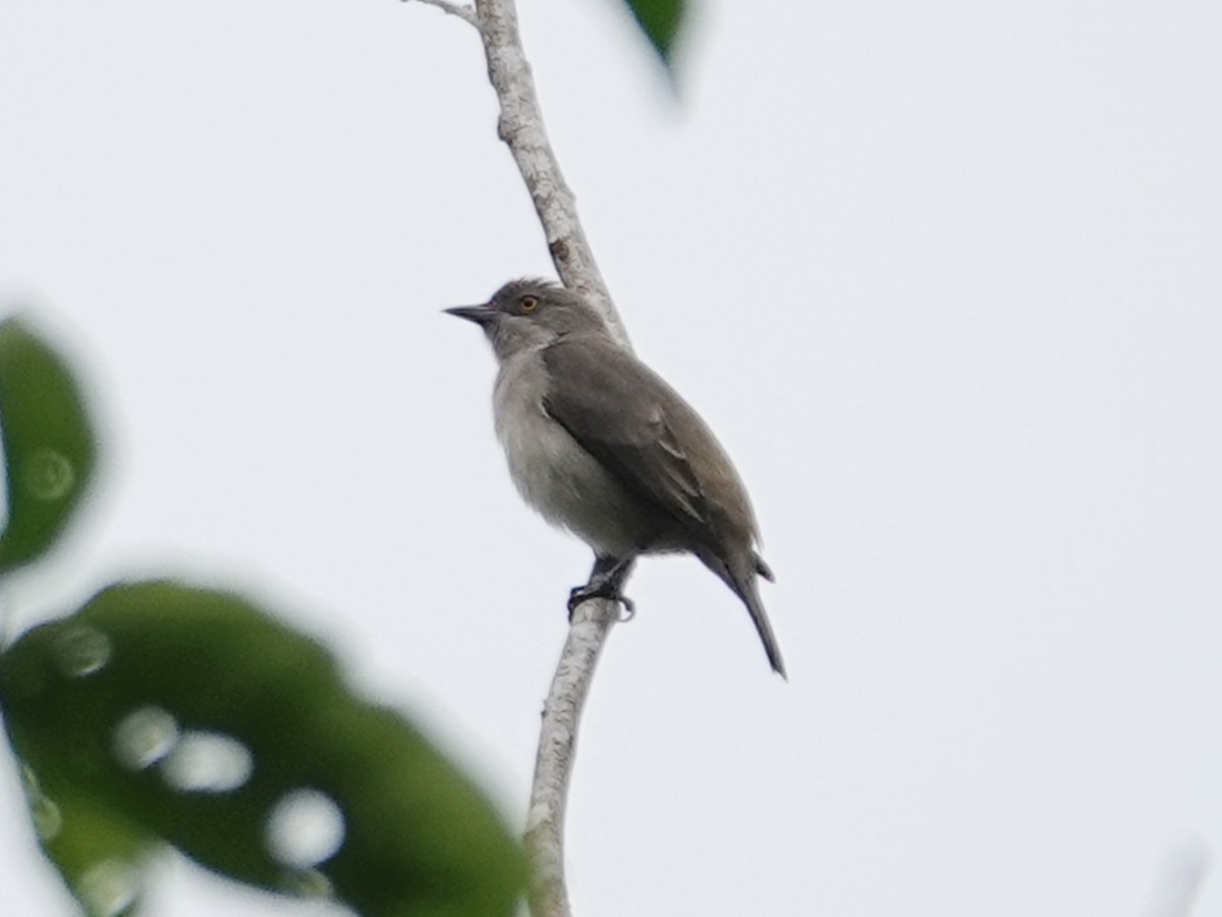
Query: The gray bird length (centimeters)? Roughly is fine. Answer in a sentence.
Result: The maximum extent of the gray bird is roughly 11 cm.
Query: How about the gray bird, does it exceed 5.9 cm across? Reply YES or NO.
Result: NO.
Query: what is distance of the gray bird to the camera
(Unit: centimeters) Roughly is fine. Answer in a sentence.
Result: As far as I can tell, the gray bird is 64 cm from the camera.
